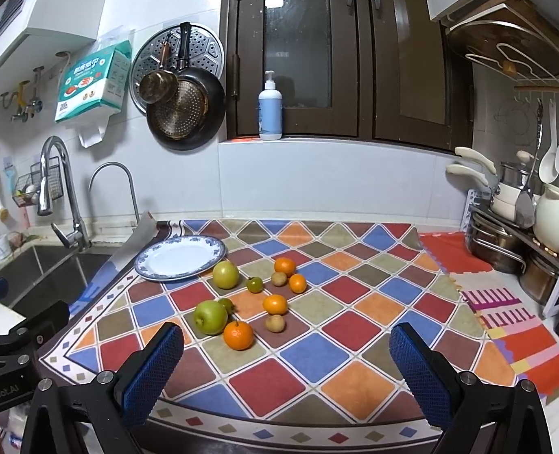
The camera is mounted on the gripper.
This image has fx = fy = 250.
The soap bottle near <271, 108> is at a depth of 0.58 meters.
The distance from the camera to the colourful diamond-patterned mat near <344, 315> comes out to 0.37 meters.
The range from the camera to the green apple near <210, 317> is 0.32 meters.
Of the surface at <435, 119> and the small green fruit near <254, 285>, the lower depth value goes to the small green fruit near <254, 285>.
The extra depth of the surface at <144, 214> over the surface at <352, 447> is 0.46 meters.
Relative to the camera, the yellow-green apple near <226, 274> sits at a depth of 0.43 meters.
